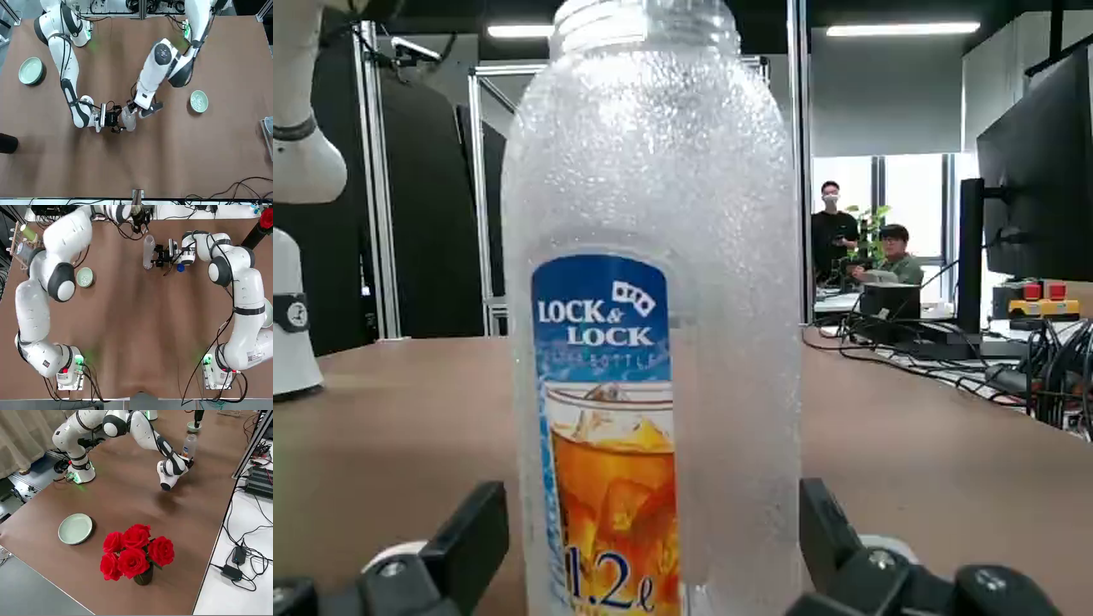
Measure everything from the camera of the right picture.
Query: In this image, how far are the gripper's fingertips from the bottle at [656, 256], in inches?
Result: 3.1 inches
